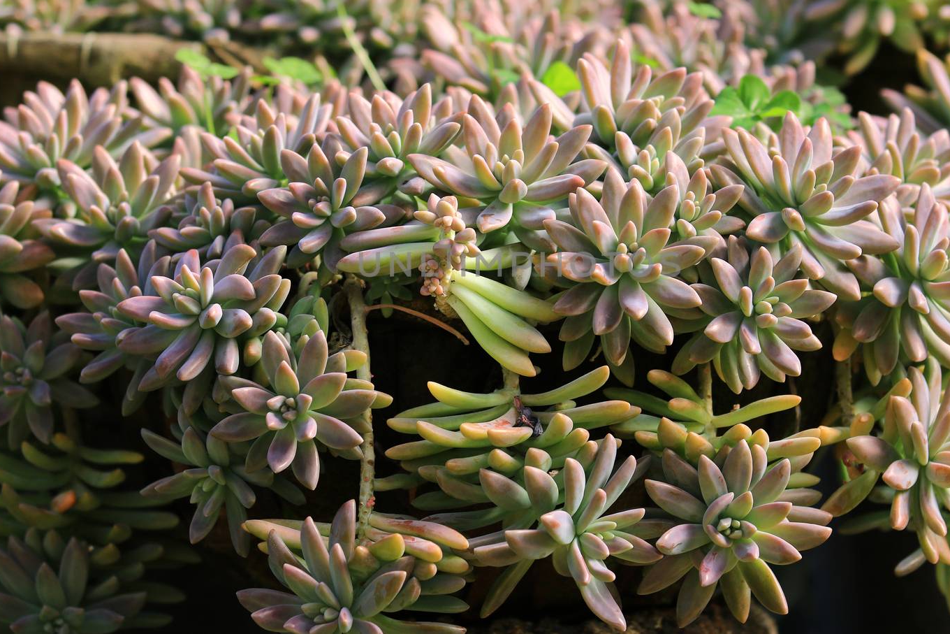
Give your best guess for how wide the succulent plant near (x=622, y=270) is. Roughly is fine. 6 cm
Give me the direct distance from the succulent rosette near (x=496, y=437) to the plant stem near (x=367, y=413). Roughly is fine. 5 cm
